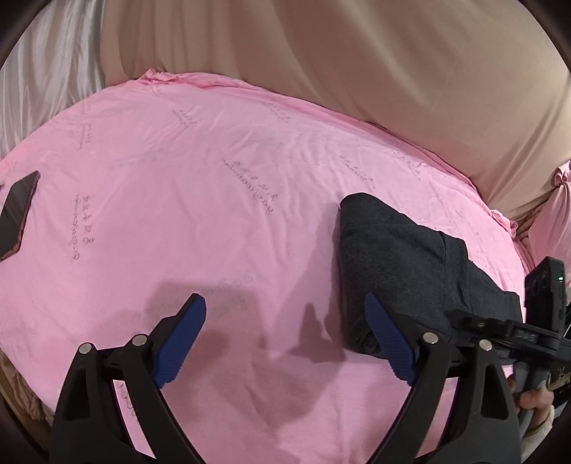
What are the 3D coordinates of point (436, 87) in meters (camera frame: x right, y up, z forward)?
(0.327, 0.314, 0.309)

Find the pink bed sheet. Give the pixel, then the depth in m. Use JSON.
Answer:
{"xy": [214, 200], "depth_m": 0.234}

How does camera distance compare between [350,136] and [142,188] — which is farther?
[350,136]

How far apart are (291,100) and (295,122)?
0.099 meters

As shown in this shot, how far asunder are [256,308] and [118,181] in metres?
0.226

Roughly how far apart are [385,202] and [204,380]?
0.340m

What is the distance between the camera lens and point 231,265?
190 mm

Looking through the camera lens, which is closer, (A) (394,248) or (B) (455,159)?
(A) (394,248)

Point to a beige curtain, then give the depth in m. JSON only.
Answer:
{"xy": [357, 64], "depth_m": 0.341}

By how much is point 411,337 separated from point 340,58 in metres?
0.495

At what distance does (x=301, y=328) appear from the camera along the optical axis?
16.9cm

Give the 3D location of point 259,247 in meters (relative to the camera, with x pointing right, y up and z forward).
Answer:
(-0.025, -0.014, 0.211)

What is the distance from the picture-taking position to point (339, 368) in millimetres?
151

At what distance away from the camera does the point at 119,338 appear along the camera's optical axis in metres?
0.116

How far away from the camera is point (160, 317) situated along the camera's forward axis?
141 millimetres

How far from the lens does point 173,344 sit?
7.2 cm

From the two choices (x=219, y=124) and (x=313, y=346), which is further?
(x=219, y=124)

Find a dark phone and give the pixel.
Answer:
(18, 214)

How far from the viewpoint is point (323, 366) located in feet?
0.492

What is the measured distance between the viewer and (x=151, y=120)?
31.3 cm
